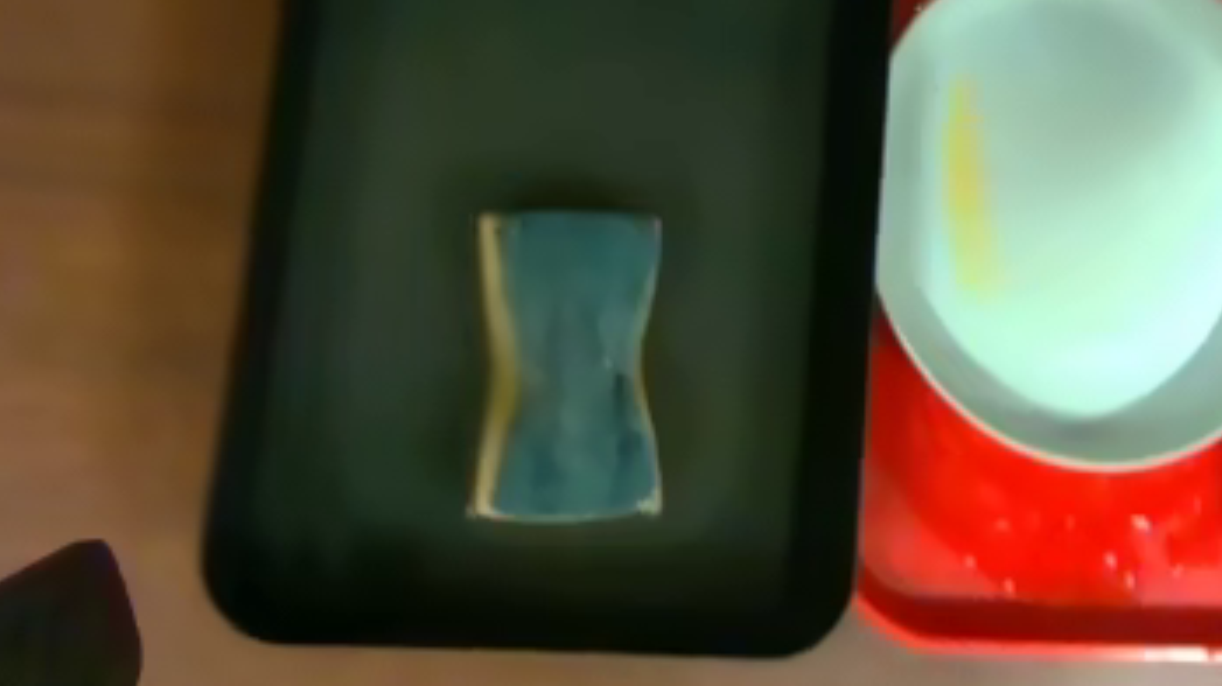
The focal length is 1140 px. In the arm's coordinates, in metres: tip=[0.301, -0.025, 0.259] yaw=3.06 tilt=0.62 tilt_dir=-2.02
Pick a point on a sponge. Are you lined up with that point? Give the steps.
Sponge: at (568, 365)
Where the gripper would land, going straight down: (479, 401)
Error right in the picture ≈ 0.024 m
Error up in the picture ≈ 0.012 m
Picture right, in the arm's axes = (cos(yaw), sin(yaw)) = (cos(3.06), sin(3.06)) = (-0.997, 0.082)
Picture up, in the arm's axes = (-sin(yaw), cos(yaw)) = (-0.082, -0.997)
Move = error right * picture right + error up * picture up = 0.024 * (-0.997, 0.082) + 0.012 * (-0.082, -0.997) = (-0.025, -0.010) m
Target = tip + move = (0.301, -0.025) + (-0.025, -0.010) = (0.276, -0.035) m
Length of the move = sqrt((-0.025)^2 + (-0.010)^2) = 0.027 m
Lined up (within 0.02 m)? 0.027 >= 0.02, so no
